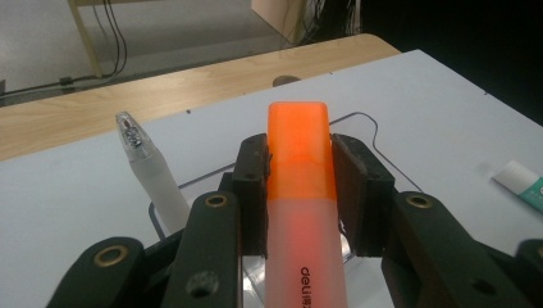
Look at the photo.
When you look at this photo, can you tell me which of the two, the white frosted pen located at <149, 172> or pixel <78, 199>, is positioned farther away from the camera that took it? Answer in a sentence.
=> Between the white frosted pen located at <149, 172> and pixel <78, 199>, the more distant from the lens is pixel <78, 199>.
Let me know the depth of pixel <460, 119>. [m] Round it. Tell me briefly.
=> The distance from the camera to pixel <460, 119> is 0.35 metres.
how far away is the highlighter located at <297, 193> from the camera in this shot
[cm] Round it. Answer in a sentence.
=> The distance from the camera to the highlighter located at <297, 193> is 8 centimetres.
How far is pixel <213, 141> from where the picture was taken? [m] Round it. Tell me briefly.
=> Pixel <213, 141> has a depth from the camera of 0.27 metres.
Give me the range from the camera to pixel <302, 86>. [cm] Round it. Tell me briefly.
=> Along the camera's viewing axis, pixel <302, 86> is 35 centimetres out.
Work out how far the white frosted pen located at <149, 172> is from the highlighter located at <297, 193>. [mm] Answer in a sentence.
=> Measured point to point, the white frosted pen located at <149, 172> and the highlighter located at <297, 193> are 53 millimetres apart.
